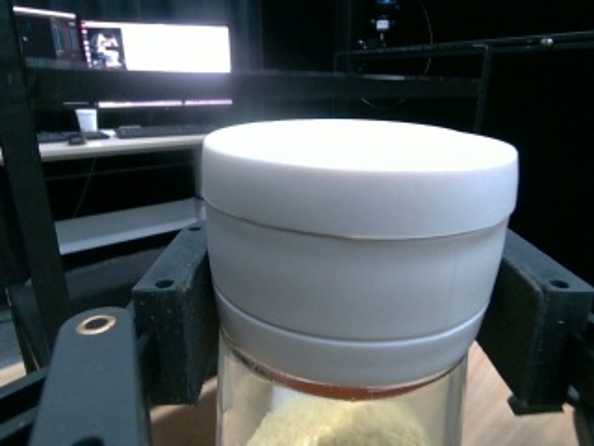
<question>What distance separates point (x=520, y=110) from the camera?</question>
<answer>about 111.9 cm</answer>
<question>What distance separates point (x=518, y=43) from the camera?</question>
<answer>about 104.5 cm</answer>
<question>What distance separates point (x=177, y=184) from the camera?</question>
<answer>about 202.0 cm</answer>
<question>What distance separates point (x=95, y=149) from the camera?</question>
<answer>about 145.8 cm</answer>
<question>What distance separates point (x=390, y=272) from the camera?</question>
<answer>about 6.0 cm</answer>
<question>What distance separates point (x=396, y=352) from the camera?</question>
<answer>about 6.6 cm</answer>
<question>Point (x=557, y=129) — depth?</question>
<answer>about 105.4 cm</answer>
